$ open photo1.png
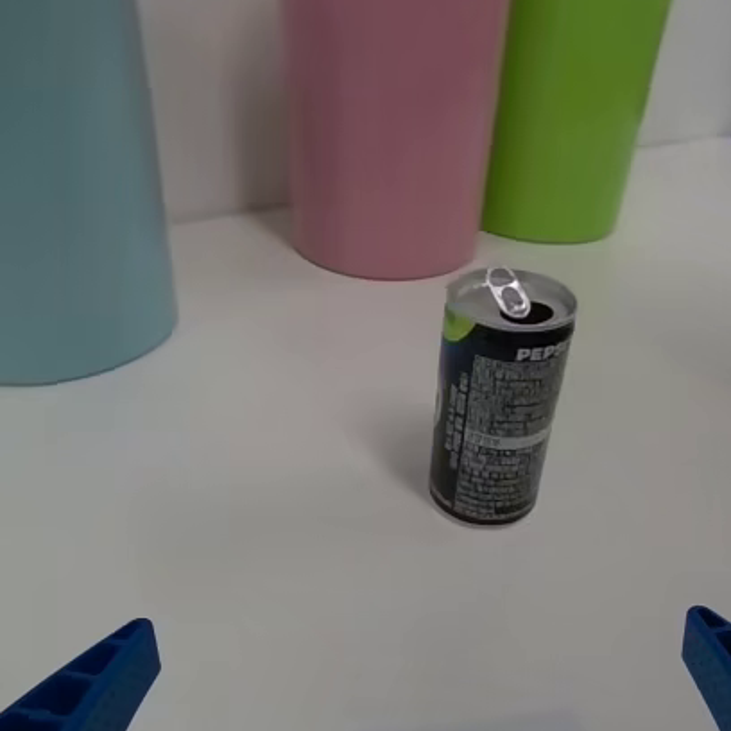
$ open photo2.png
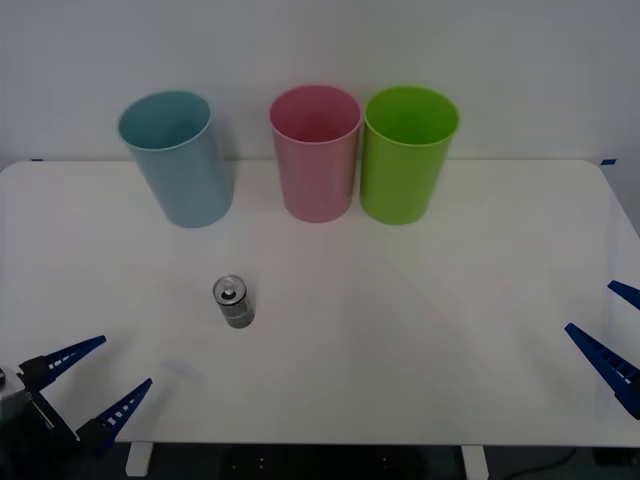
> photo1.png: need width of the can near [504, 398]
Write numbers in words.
Five centimetres
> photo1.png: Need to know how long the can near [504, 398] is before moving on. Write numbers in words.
Eleven centimetres
